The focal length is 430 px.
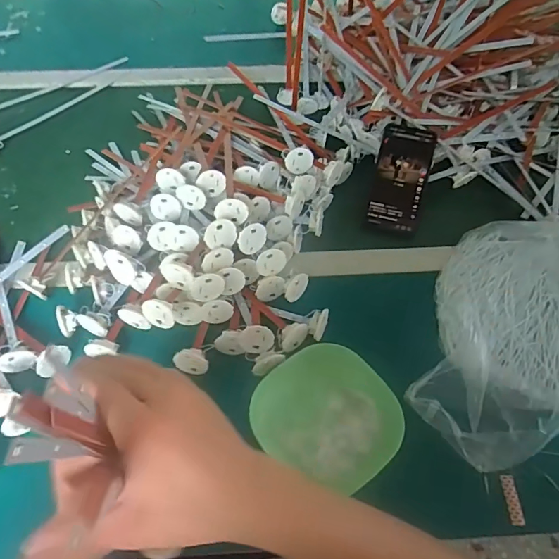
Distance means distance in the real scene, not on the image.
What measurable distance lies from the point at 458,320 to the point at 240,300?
0.861 ft

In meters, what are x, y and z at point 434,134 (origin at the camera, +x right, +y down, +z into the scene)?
(0.233, -0.217, 0.653)

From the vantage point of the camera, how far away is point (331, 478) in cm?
44.8

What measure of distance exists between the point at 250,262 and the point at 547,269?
37.8 centimetres

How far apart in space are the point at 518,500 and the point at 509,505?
0.01 meters

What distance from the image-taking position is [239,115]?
72.1 centimetres

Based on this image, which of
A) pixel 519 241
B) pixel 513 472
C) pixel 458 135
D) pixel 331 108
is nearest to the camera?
pixel 513 472

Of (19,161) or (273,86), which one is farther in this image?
(273,86)

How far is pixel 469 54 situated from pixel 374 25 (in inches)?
6.44

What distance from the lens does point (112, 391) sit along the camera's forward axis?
0.25m

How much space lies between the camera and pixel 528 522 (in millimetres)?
433

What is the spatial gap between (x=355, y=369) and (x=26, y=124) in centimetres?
70.0

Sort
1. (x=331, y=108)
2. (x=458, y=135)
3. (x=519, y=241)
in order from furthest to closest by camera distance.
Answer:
1. (x=331, y=108)
2. (x=458, y=135)
3. (x=519, y=241)

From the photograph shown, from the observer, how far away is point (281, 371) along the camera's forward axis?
468mm

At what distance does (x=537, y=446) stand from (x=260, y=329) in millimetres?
312

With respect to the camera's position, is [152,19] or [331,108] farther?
[152,19]

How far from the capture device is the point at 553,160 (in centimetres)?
69.5

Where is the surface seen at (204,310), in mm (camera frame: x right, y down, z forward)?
(-88, 36, 511)

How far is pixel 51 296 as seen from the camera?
551mm

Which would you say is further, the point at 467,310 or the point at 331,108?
the point at 331,108

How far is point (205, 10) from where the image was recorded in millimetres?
952

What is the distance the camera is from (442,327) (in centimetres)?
52.1

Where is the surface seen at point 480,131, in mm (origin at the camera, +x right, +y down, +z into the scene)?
(317, -234, 687)
